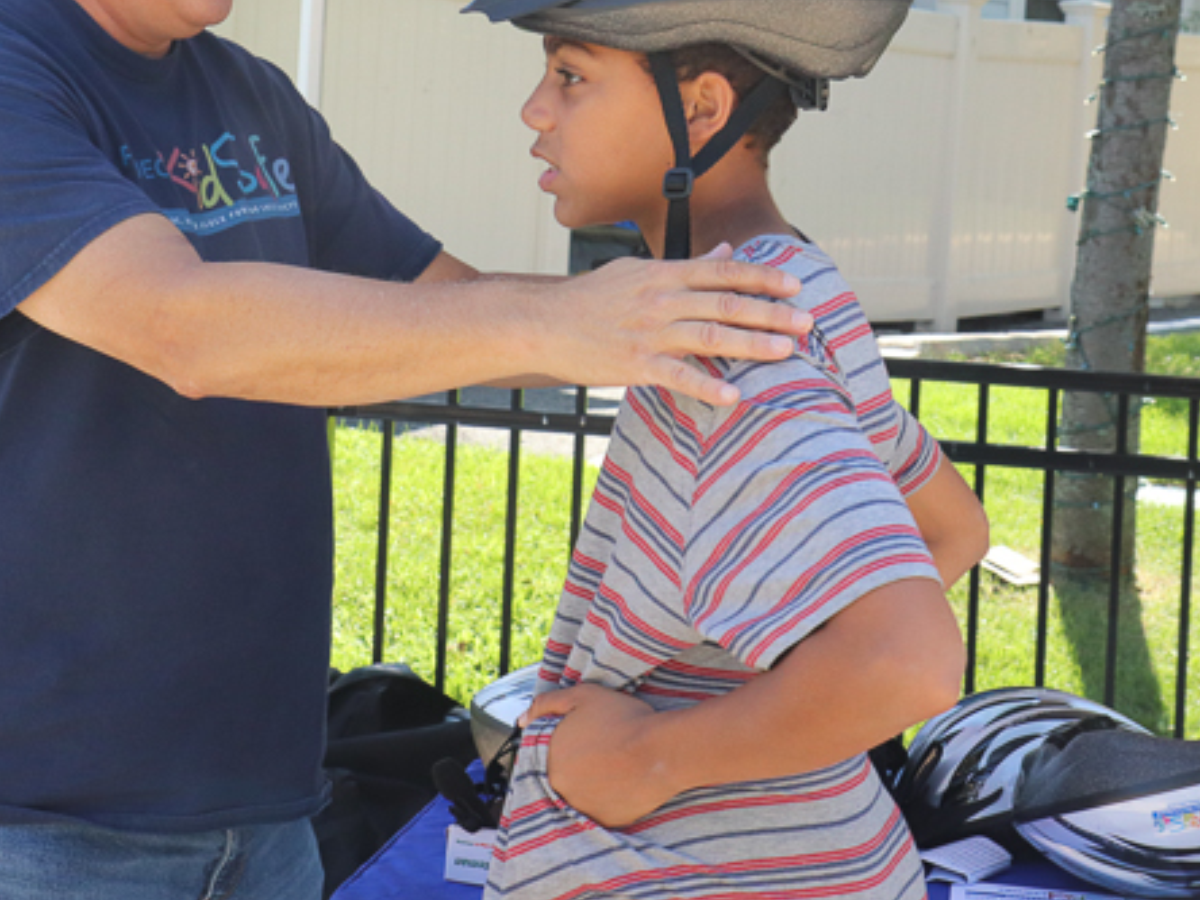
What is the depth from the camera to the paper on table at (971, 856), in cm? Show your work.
Opposite edges: (925, 874), (1008, 850)
Actual span parallel to the image plane ≈ 14.7 cm
Apparent span = √((1008 - 925)² + (874 - 850)²) = 86 px
Focal length ≈ 1890 px
Depth = focal length · actual span / apparent span = 1890 · 14.7 / 86 = 323.1 cm
